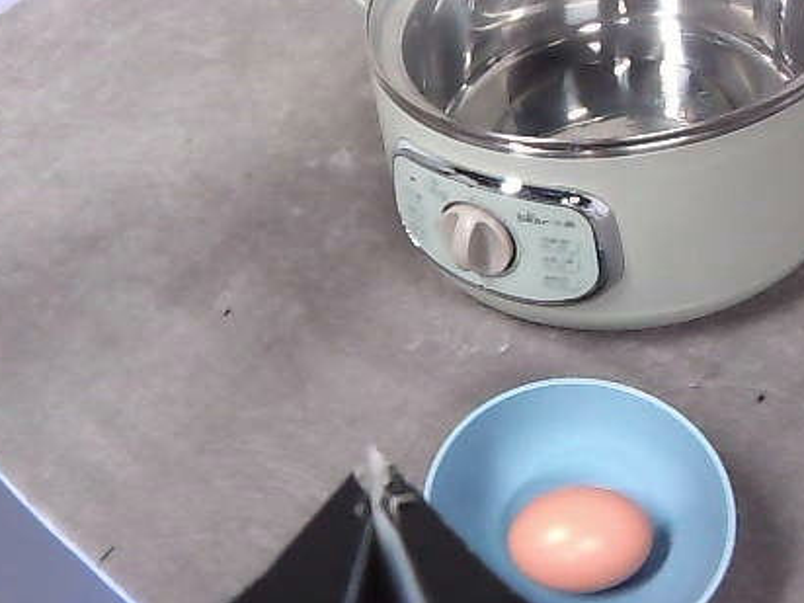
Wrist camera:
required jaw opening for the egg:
5.9cm
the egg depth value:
36.0cm
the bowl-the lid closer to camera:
the bowl
